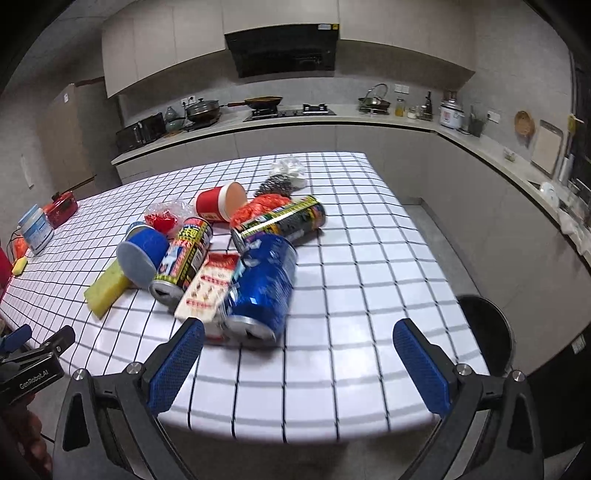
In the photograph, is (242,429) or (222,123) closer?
(242,429)

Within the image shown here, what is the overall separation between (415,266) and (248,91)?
2.21 meters

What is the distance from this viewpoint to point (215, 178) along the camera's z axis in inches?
21.48

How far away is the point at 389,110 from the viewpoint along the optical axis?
1.75 m

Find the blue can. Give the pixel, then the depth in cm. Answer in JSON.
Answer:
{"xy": [260, 286], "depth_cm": 20.0}

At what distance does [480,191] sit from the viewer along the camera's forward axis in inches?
42.18

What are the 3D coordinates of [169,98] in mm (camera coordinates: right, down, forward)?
(-1316, -1606, 1640)

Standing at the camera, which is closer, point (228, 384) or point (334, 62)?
point (228, 384)

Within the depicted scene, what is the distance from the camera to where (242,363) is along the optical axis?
201mm

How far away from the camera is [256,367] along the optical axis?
19.7 cm

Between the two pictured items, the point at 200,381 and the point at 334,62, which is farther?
the point at 334,62

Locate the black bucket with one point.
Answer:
(489, 325)

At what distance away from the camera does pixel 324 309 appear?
244mm

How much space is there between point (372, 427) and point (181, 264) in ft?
0.88

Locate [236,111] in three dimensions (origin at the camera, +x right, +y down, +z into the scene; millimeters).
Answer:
(-605, -1408, 1857)

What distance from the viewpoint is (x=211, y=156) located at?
5.336 ft

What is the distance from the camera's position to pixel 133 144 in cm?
157.5

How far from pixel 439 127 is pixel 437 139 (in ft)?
0.62

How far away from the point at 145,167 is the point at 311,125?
4.965 feet
